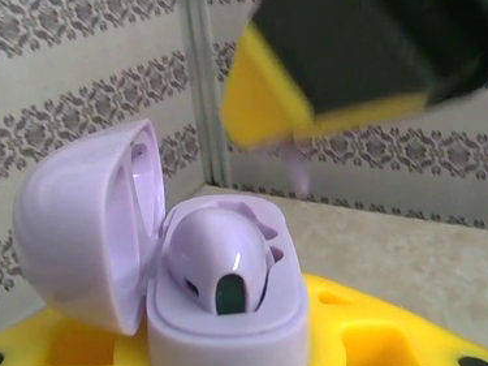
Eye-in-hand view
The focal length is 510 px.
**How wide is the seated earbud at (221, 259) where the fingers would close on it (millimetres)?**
Looks like 13 mm.

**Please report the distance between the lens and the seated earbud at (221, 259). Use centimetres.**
Approximately 5.9 cm.

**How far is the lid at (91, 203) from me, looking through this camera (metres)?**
Close to 0.058 m.

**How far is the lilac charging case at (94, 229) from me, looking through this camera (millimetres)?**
The camera is 56 mm from the lilac charging case at (94, 229).

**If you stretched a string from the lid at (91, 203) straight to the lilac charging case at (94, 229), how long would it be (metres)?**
Around 0.003 m, point to point.

